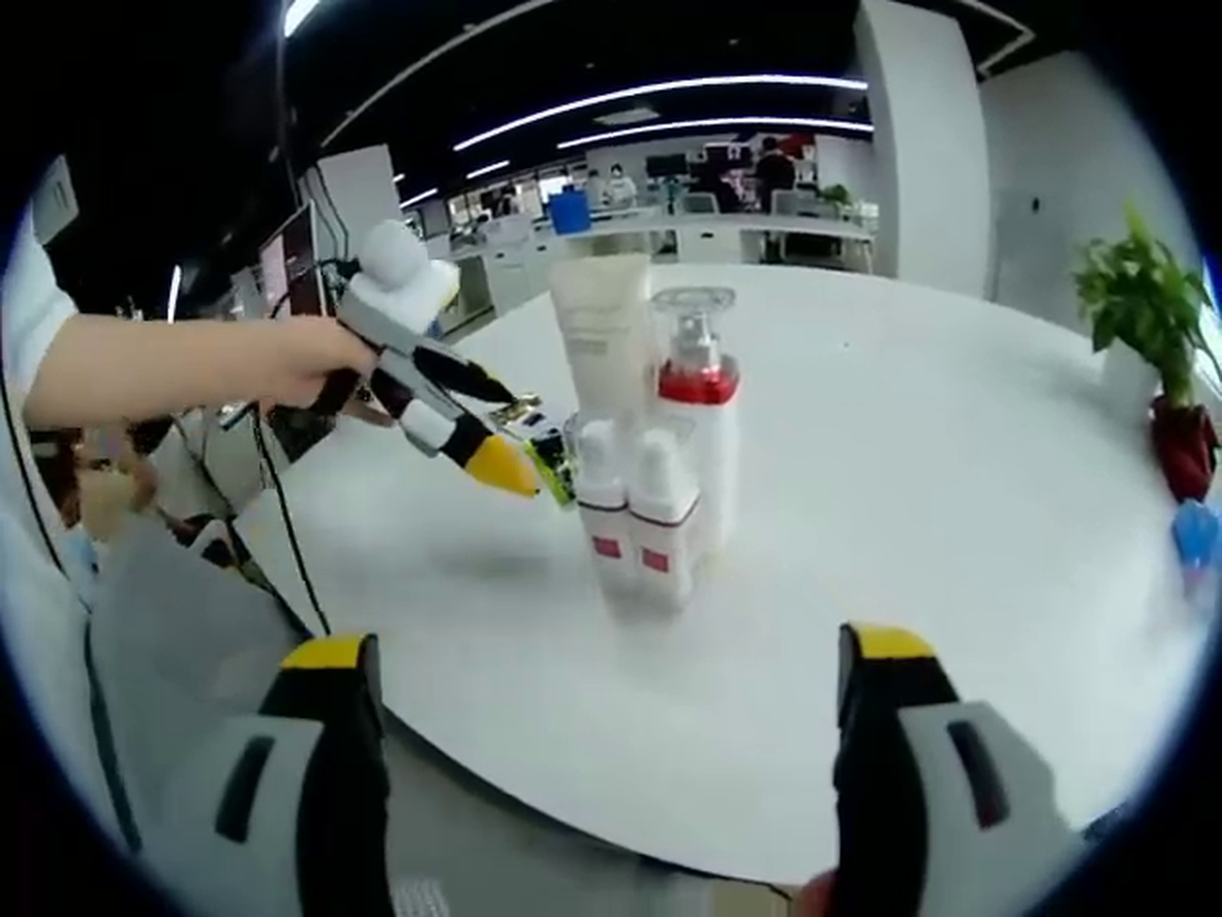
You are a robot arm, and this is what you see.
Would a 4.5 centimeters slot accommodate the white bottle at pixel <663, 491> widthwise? Yes
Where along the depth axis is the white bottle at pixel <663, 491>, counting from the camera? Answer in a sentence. The white bottle at pixel <663, 491> has a depth from the camera of 173 millimeters.
